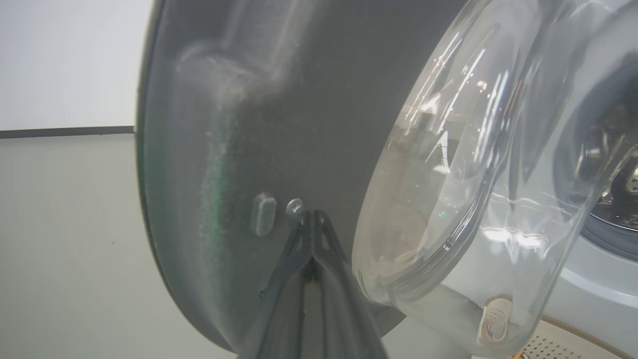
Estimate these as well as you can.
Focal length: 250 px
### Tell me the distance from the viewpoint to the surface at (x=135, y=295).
0.435 metres

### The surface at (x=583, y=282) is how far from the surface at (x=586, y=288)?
0.014 metres

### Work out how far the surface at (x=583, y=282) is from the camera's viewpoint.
0.384 metres

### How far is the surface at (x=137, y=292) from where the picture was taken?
0.439 metres

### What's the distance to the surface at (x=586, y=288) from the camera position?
0.384 metres

